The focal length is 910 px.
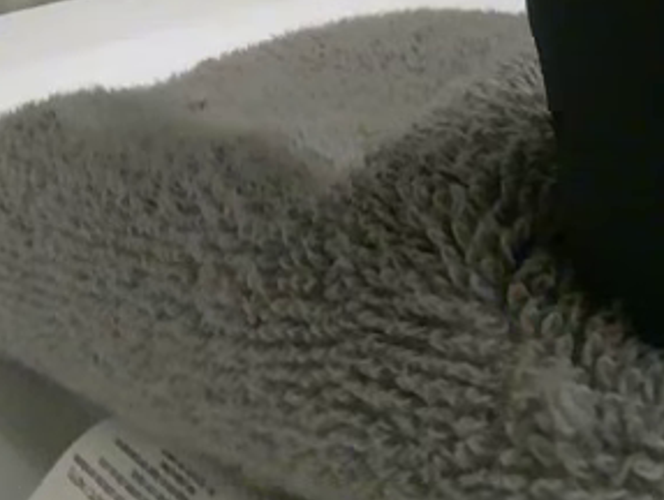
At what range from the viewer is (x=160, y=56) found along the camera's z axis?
1.593 feet

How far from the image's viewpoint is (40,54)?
0.51 metres

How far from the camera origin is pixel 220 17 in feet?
1.80

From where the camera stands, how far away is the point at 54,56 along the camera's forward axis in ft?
1.65

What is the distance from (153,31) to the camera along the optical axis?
1.747ft
